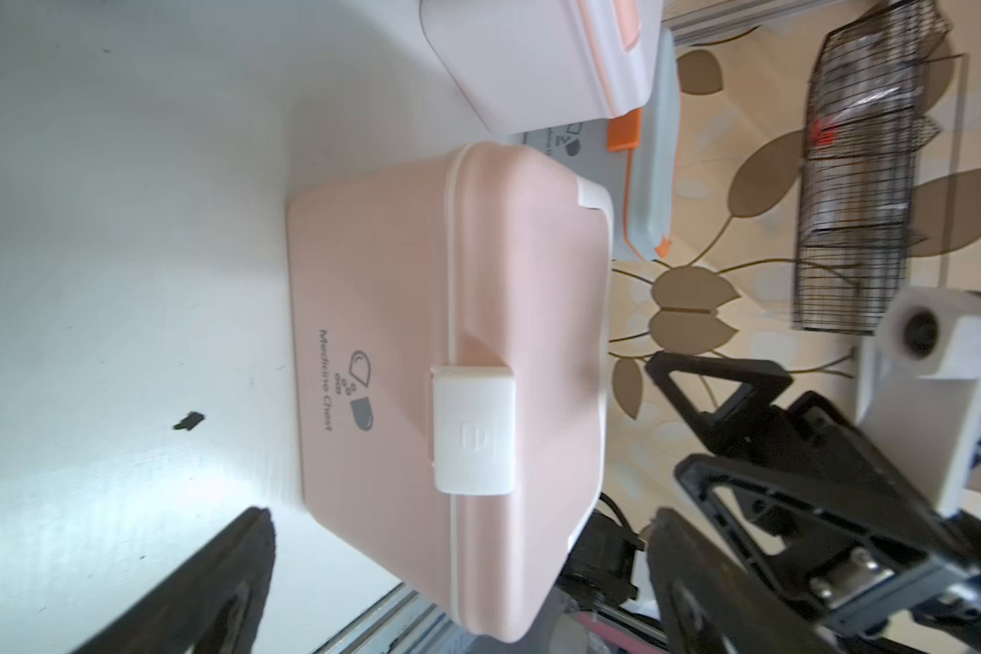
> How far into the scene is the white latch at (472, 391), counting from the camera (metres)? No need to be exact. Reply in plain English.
Estimated at 0.14 meters.
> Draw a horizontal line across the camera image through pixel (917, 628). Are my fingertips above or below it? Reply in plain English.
In the camera image, the fingertips are above pixel (917, 628).
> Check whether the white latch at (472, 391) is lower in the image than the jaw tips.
No.
